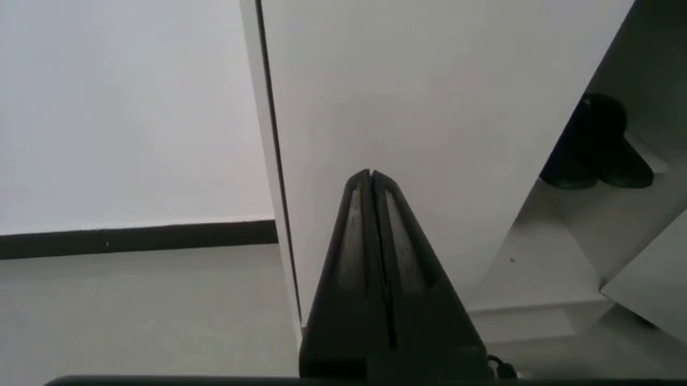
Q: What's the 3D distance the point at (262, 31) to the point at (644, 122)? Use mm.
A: It comes to 581 millimetres.
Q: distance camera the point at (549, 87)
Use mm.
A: 282 millimetres, roughly.
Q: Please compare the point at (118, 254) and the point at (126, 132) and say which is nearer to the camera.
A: The point at (126, 132), I think.
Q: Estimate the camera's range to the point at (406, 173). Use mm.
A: The point at (406, 173) sits about 323 millimetres away.
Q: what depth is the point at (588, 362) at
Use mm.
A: Approximately 680 millimetres.
